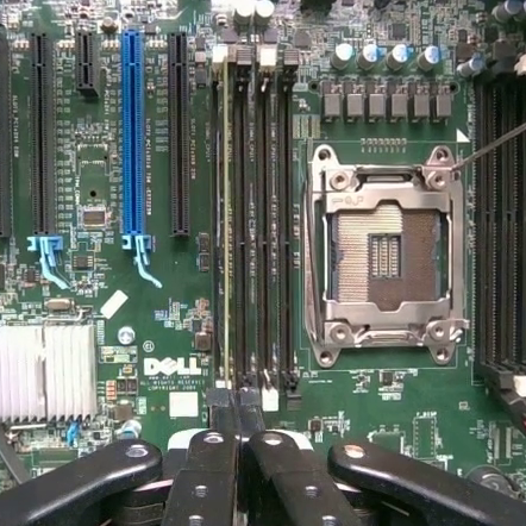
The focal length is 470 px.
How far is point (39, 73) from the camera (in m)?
0.209
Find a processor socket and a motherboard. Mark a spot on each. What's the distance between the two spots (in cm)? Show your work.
Processor socket: pixel (383, 229), depth ≈ 21.8 cm
Motherboard: pixel (223, 195), depth ≈ 21.5 cm
Difference in the image plane ≈ 7.6 cm
Depth difference = 21.8 - 21.5 = 0.3 cm
Total distance = √(difference in the image plane² + depth difference²) = √(7.6² + 0.3²) = 7.6 cm
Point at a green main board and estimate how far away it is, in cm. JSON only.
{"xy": [434, 415], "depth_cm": 22.4}
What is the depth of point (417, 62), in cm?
22.0
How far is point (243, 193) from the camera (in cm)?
21.7
